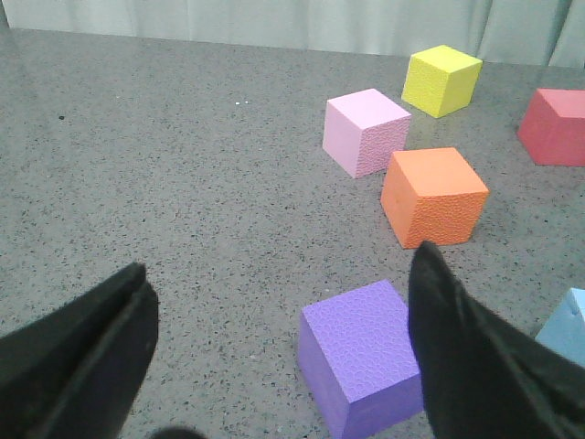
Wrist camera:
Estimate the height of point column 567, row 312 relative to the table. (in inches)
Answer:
1.9
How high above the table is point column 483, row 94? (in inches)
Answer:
0.0
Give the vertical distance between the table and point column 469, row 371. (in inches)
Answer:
7.9
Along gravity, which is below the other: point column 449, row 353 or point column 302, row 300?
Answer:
point column 302, row 300
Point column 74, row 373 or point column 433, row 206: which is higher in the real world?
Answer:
point column 74, row 373
